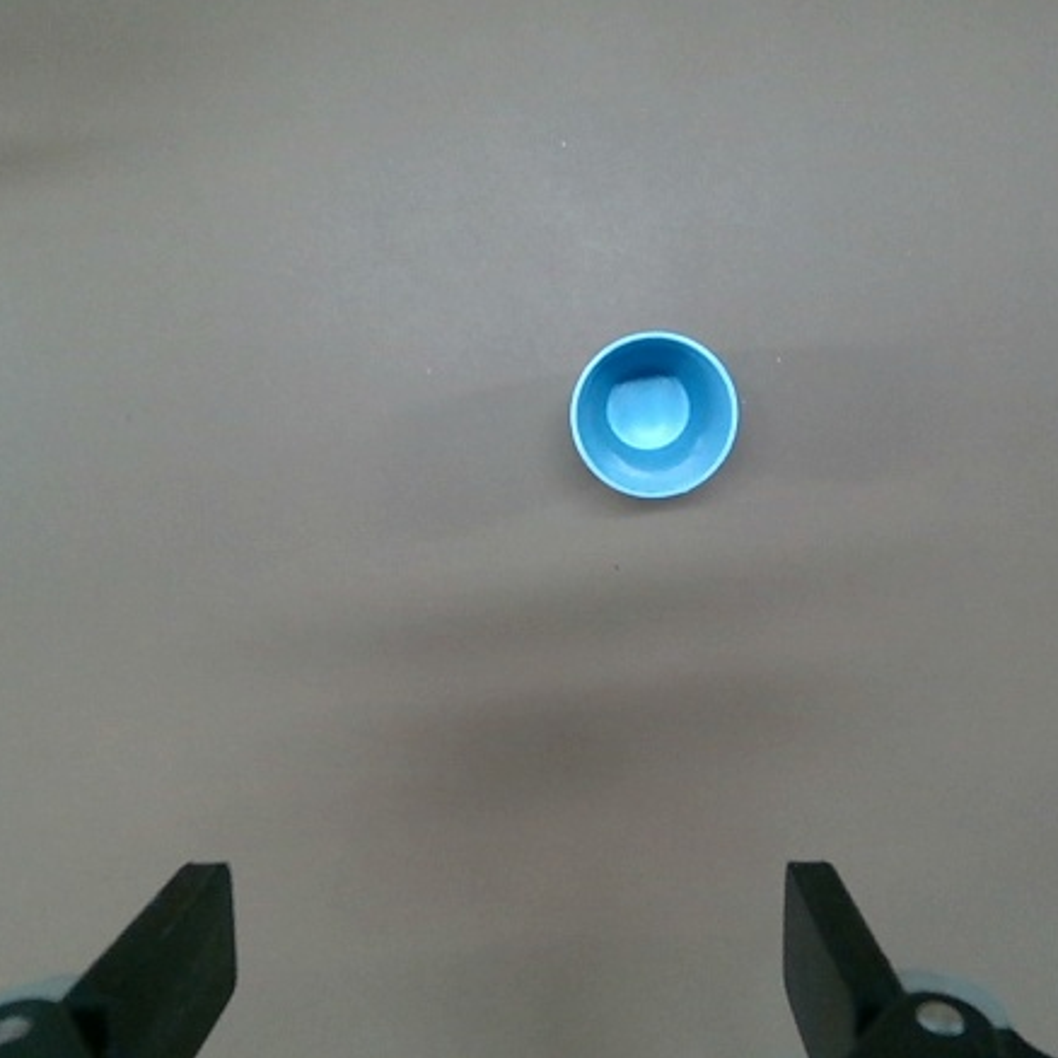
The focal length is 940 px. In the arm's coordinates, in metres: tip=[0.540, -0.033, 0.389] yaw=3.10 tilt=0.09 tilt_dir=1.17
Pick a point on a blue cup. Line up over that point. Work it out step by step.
Blue cup: at (655, 409)
Going straight down, the gripper lands at: (575, 515)
Gap right in the picture: about 0.047 m
Gap up in the picture: about 0.063 m
Picture right, in the arm's axes = (cos(yaw), sin(yaw)) = (cos(3.10), sin(3.10)) = (-0.999, 0.042)
Picture up, in the arm's axes = (-sin(yaw), cos(yaw)) = (-0.042, -0.999)
Move = gap right * picture right + gap up * picture up = 0.047 * (-0.999, 0.042) + 0.063 * (-0.042, -0.999) = (-0.050, -0.061) m
New position = tip + move = (0.540, -0.033) + (-0.050, -0.061) = (0.490, -0.094) m
Distance to move = sqrt((-0.050)^2 + (-0.061)^2) = 0.079 m
Lined up before moving (within 0.02 m)? 0.079 >= 0.02, so no
